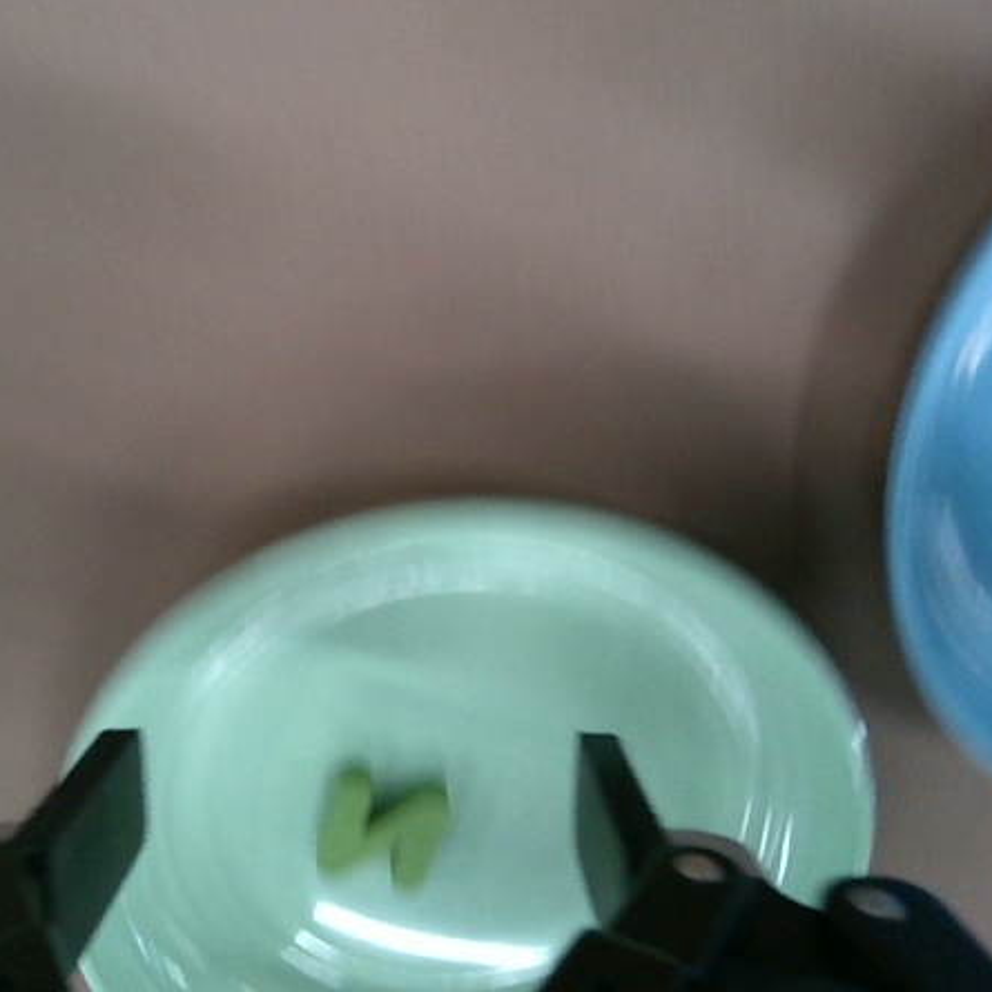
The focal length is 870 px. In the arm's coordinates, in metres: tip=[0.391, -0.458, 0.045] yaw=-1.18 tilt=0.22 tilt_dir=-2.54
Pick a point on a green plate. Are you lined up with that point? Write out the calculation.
Green plate: at (442, 640)
Where the gripper would land: (360, 664)
Offset right in the image: about 0.020 m
Offset up in the image: about 0.006 m
Image right, in the arm's axes = (cos(yaw), sin(yaw)) = (cos(-1.18), sin(-1.18)) = (0.381, -0.925)
Image up, in the arm's axes = (-sin(yaw), cos(yaw)) = (0.925, 0.381)
Move = offset right * image right + offset up * image up = 0.020 * (0.381, -0.925) + 0.006 * (0.925, 0.381) = (0.013, -0.016) m
Target = tip + move = (0.391, -0.458) + (0.013, -0.016) = (0.404, -0.474) m
Length of the move = sqrt(0.013^2 + (-0.016)^2) = 0.021 m
Lined up (within 0.02 m)? 0.021 >= 0.02, so no
